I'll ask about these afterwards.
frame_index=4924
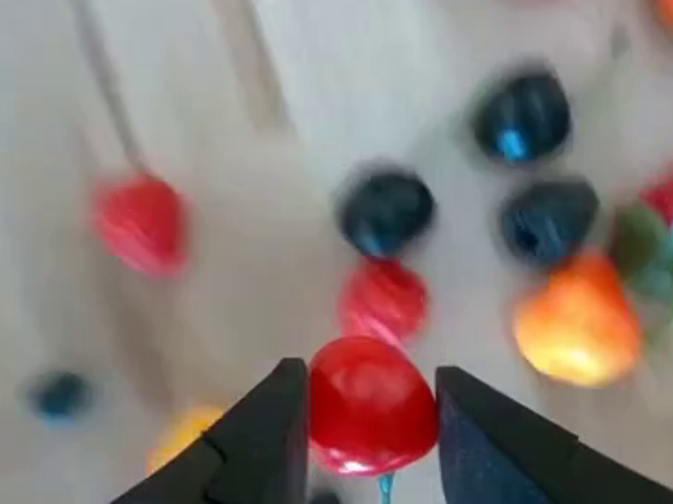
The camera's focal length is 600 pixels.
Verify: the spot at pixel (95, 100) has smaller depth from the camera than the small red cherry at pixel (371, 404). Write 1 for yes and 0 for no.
0
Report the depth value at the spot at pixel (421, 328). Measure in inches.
approximately 6.7 in
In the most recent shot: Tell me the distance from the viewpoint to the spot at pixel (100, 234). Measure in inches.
approximately 6.6 in
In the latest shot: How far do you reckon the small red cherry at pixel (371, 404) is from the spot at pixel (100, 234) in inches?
approximately 4.0 in
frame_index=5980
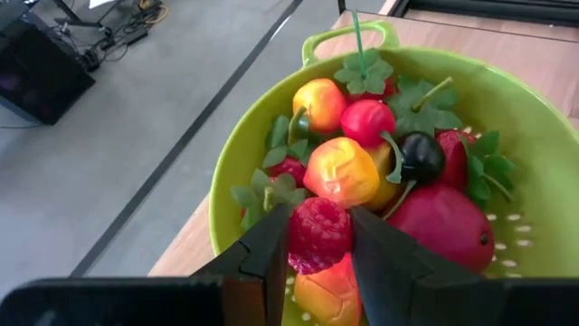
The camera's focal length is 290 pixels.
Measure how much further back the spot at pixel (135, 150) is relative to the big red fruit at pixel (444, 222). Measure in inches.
approximately 61.2 in
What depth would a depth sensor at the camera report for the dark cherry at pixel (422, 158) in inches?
approximately 5.2 in
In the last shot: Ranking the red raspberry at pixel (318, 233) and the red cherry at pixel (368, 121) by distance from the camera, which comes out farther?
the red cherry
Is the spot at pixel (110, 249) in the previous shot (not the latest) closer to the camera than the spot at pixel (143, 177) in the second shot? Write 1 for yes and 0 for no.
1
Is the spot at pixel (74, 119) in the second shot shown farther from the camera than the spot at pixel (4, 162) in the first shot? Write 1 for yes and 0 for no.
1
